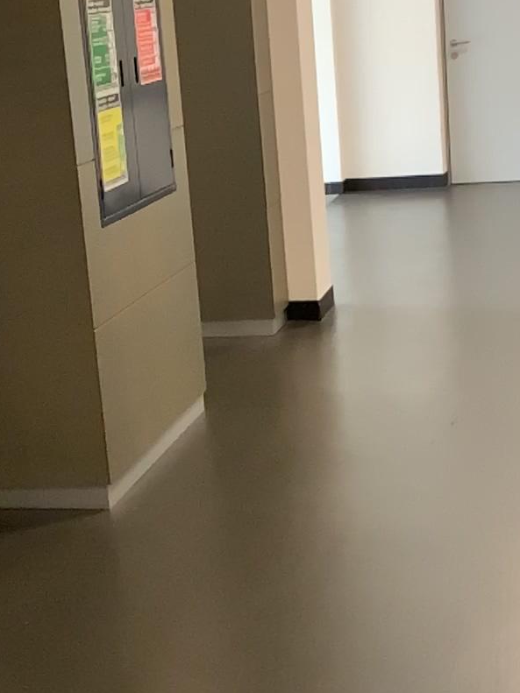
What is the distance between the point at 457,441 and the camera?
4.74 metres

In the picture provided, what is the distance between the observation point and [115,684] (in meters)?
3.27

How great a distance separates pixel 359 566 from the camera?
12.6 feet

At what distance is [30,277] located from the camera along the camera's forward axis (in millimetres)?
4190

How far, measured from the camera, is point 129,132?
467 cm

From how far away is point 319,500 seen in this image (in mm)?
4318

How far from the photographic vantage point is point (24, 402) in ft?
14.1

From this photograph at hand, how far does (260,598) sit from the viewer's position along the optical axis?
12.1 ft
